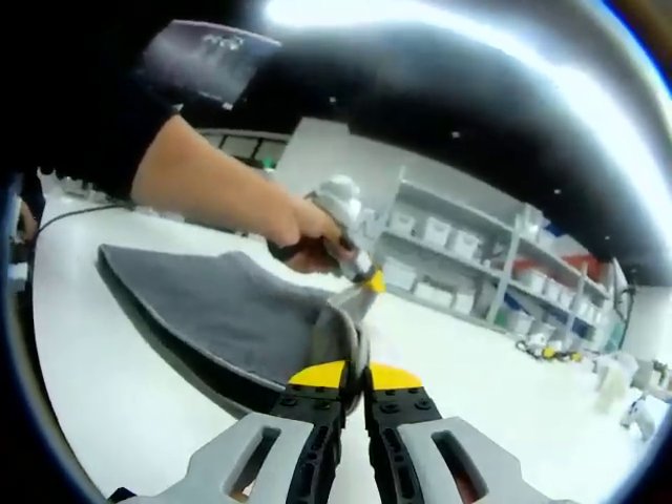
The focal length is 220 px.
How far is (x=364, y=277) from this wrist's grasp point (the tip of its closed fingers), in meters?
0.200

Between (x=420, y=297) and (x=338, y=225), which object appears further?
(x=420, y=297)

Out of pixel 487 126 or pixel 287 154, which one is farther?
pixel 287 154

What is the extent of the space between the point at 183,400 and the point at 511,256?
2.693 meters

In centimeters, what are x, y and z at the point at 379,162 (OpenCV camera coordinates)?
(40.6, -138.9, 288.8)

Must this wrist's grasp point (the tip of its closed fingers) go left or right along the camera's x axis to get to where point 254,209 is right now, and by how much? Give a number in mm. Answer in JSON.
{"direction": "left", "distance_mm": 109}

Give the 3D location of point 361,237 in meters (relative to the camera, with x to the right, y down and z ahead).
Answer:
(0.145, -0.305, 2.862)

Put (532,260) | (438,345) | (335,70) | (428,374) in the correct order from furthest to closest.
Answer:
(532,260), (335,70), (438,345), (428,374)

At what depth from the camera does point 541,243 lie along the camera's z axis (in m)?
2.057

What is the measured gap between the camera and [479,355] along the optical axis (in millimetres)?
417

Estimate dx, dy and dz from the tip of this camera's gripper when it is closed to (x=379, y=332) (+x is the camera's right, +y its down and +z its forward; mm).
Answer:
(40, 70, 252)

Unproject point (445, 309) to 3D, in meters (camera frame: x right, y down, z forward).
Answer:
(1.063, 0.533, 2.297)

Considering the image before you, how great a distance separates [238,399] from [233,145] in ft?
16.050

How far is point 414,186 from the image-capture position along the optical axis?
2.191 meters

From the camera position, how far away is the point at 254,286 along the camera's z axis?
296 mm

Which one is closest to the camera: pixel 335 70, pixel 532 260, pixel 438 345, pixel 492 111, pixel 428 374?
pixel 428 374

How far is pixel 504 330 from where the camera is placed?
2123 millimetres

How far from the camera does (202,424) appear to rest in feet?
0.235

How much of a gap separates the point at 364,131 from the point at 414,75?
1.311m

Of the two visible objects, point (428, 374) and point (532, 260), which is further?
point (532, 260)

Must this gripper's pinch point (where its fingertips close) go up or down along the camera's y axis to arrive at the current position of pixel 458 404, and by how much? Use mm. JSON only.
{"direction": "down", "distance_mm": 97}

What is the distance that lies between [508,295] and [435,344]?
3.089m

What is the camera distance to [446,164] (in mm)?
2812

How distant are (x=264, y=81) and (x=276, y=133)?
1.292 meters

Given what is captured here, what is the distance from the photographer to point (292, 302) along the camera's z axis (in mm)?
305

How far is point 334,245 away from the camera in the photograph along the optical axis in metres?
0.301

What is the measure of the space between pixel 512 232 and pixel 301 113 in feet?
11.091
